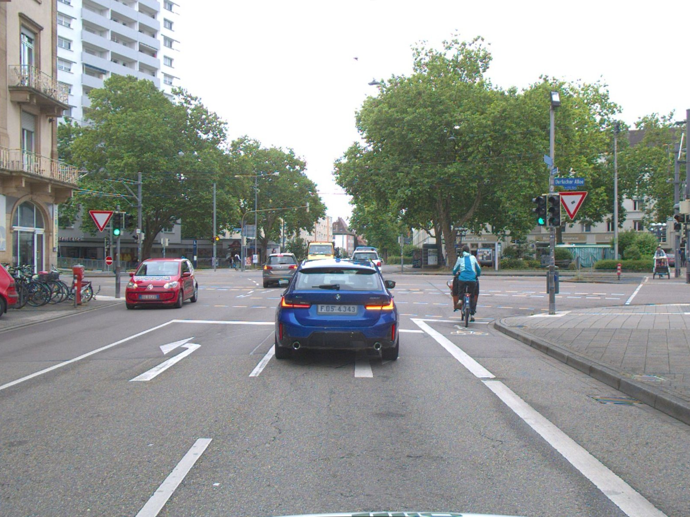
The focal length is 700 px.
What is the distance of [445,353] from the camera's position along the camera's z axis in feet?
36.5

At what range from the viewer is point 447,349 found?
1155 cm

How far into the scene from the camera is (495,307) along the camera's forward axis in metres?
21.6

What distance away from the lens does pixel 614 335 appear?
40.3 feet

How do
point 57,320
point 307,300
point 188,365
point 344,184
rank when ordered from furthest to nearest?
1. point 344,184
2. point 57,320
3. point 188,365
4. point 307,300

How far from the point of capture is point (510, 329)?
1413 cm

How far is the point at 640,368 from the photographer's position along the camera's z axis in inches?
351

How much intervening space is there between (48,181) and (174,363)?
80.1 feet

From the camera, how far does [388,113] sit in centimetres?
6035

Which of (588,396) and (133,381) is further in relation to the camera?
(133,381)

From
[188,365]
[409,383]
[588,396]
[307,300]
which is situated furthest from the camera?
[188,365]

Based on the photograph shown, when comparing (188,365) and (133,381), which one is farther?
(188,365)

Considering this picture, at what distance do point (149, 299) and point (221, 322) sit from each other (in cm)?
560

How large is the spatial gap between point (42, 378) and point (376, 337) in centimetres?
441

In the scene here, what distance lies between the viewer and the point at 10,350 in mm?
12479

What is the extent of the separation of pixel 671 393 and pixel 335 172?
193 feet

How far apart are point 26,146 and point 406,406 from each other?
30388 millimetres

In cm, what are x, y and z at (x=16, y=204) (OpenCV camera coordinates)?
(-1411, -221, 3046)

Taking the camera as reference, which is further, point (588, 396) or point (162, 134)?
point (162, 134)

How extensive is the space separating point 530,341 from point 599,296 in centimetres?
1422

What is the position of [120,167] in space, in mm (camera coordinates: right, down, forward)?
(-24004, -9282, 75255)

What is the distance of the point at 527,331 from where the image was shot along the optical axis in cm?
1350

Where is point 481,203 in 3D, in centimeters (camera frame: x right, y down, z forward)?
(1442, -559, 7298)
